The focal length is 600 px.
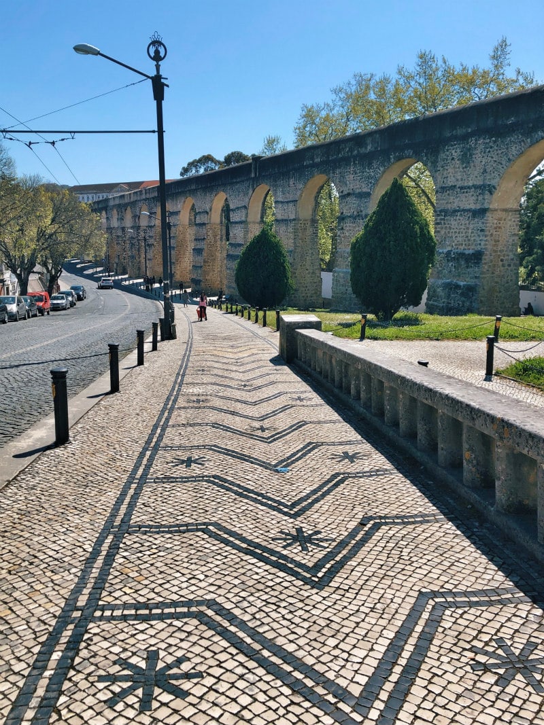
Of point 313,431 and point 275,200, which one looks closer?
point 313,431

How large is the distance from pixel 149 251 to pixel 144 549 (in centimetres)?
7174

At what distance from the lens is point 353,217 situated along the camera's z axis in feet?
97.5

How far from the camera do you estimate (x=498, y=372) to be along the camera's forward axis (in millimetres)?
10773

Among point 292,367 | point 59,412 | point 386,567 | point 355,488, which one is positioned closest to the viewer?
point 386,567

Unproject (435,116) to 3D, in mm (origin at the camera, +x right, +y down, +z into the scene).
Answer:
(6514, -9805, 23891)

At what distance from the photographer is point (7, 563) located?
369cm

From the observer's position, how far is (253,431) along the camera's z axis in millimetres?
6879

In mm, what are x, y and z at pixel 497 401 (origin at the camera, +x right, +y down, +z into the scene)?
(1668, 292, 4438)

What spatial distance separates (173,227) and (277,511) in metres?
55.2

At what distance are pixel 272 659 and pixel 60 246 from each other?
4391 cm

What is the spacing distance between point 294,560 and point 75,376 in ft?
27.6

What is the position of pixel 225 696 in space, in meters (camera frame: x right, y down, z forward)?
(-0.19, 1.36, 2.45)

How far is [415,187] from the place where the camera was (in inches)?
1531

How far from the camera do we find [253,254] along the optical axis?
91.6ft

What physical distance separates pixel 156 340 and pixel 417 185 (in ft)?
90.3

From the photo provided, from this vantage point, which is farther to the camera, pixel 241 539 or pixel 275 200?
pixel 275 200

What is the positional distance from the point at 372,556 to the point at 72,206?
148ft

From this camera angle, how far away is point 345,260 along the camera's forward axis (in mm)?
30859

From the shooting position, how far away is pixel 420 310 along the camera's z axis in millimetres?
29344

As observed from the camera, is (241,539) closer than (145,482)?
Yes

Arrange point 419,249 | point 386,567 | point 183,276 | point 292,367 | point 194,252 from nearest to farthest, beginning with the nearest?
point 386,567
point 292,367
point 419,249
point 194,252
point 183,276

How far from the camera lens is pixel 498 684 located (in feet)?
8.23
